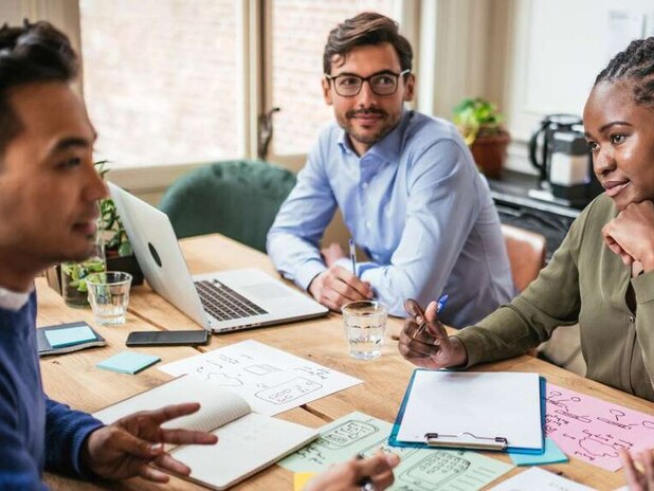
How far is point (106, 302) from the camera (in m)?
1.836
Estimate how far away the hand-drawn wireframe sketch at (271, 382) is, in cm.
156.5
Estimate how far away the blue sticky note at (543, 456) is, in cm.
126.7
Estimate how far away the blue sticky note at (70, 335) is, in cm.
172.1
